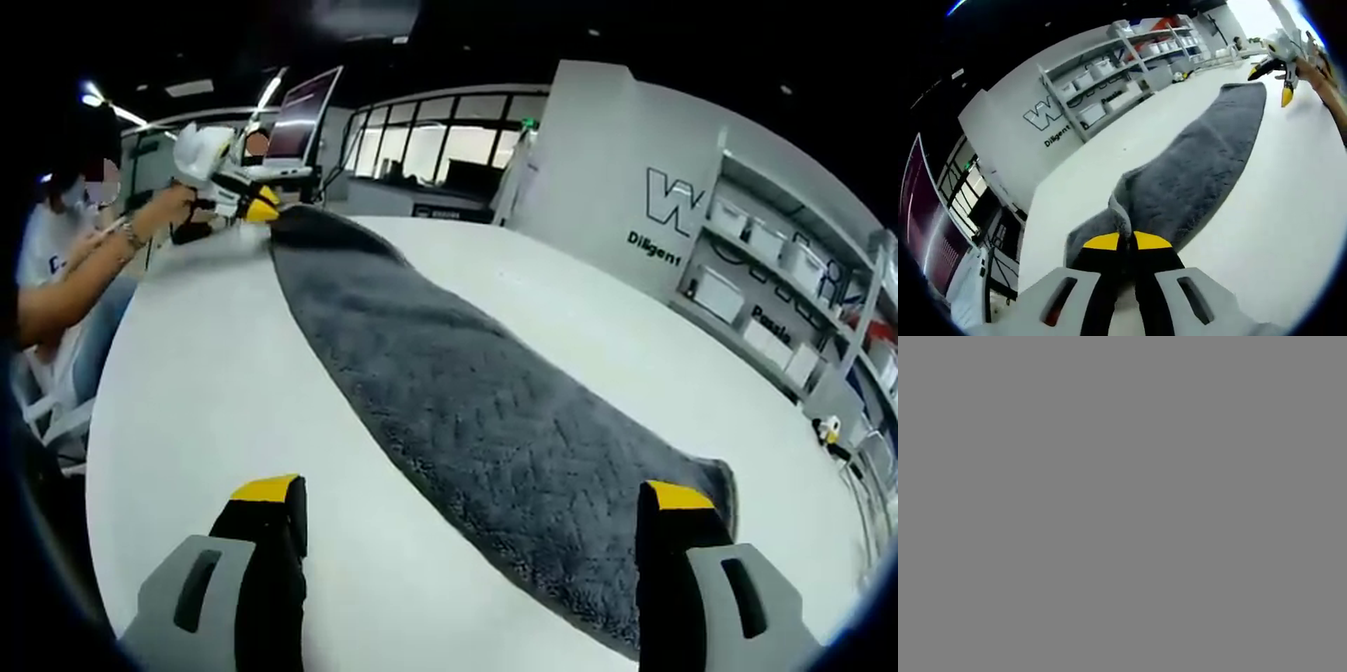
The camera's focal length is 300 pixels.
range the grey towel at pixel [475, 420] to the spot at pixel [542, 157]: 2.94 meters.
the grey towel at pixel [475, 420] z distance from camera: 0.19 meters.
the spot at pixel [637, 248] depth: 2.15 meters.
